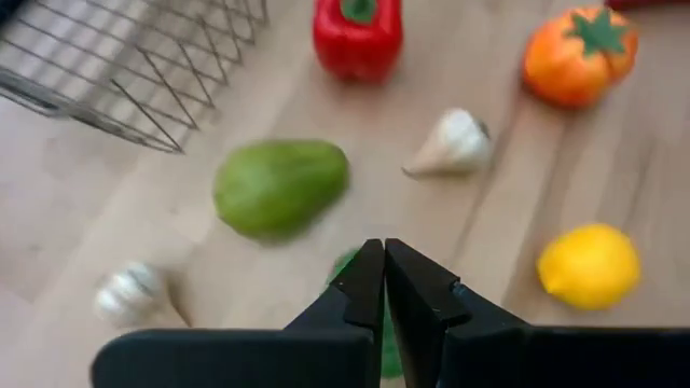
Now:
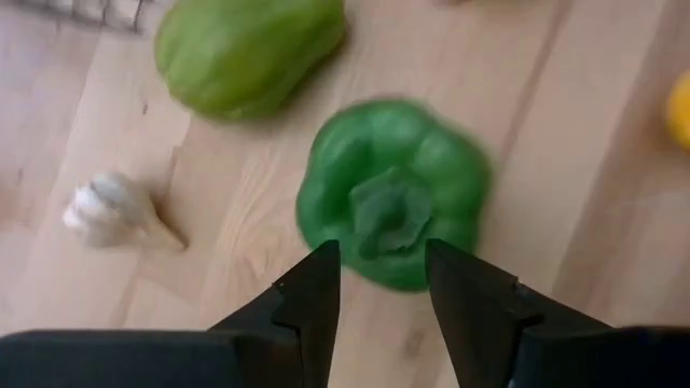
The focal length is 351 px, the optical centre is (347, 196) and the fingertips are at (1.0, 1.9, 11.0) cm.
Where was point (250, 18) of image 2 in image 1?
[291, 171]
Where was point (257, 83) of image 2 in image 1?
[288, 215]
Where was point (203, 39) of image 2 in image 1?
[257, 183]
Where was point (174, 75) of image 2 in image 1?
[230, 204]
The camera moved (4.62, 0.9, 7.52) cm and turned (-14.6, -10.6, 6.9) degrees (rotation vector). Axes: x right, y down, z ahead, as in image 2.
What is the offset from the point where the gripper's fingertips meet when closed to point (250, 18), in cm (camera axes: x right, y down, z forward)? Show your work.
In image 1: (291, 171)
Lens distortion: small
Corrected for the turn = (291, 171) rotated by (14.6, 10.6, -6.9) degrees = (347, 82)
Shift in x = 347 − 250 = 97 px
Pixels from centre = 347 − 347 = 0 px
Depth = (focal length × move right − pixels from centre × move ahead) ÷ shift = (351 × 4.62 − 0 × 7.52) ÷ 97 = (1621.62 − 0) ÷ 97 = 1621.62 ÷ 97 = 16.7 cm
Right of the camera ≈ -4.7 cm
Down from the camera ≈ -8.6 cm
Offset = (right, down, depth) − fingertips = (-4.7, -8.6, 16.7) − (1.0, 1.9, 11.0) = (-5.7, -10.5, 5.7) cm
Would the fingertips close on that exact spot? no
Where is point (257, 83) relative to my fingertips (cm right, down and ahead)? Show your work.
In image 1: (288, 215)
Lens distortion: small
Corrected for the turn = (288, 215) rotated by (14.6, 10.6, -6.9) degrees = (351, 128)
Shift in x = 351 − 257 = 94 px
Pixels from centre = 351 − 347 = 4 px
Depth = (focal length × move right − pixels from centre × move ahead) ÷ shift = (351 × 4.62 − 4 × 7.52) ÷ 94 = (1621.62 − 30.08) ÷ 94 = 1591.54 ÷ 94 = 16.9 cm
Right of the camera = (x − centre x) × depth ÷ focal length = (257 − 347) × 16.9 ÷ 351 = -4.3 cm
Down from the camera = (y − centre y) × depth ÷ focal length = (83 − 196) × 16.9 ÷ 351 = -5.4 cm
Offset = (right, down, depth) − fingertips = (-4.3, -5.4, 16.9) − (1.0, 1.9, 11.0) = (-5.3, -7.3, 5.9) cm
Would the fingertips close on that exact spot? no
